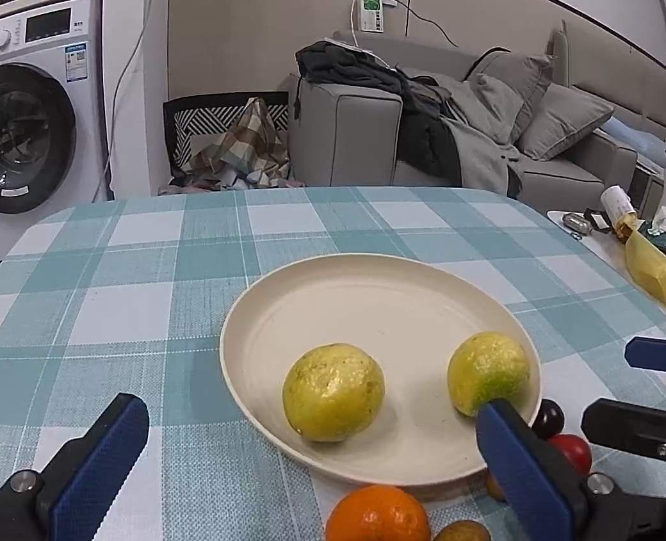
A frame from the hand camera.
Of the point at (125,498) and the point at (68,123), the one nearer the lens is the point at (125,498).
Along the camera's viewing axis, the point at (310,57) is 104 centimeters out.
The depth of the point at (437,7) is 146 centimeters.
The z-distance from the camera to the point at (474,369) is 19 centimeters.
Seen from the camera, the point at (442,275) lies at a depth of 30 centimeters.
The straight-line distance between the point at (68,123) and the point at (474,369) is 115 centimeters.
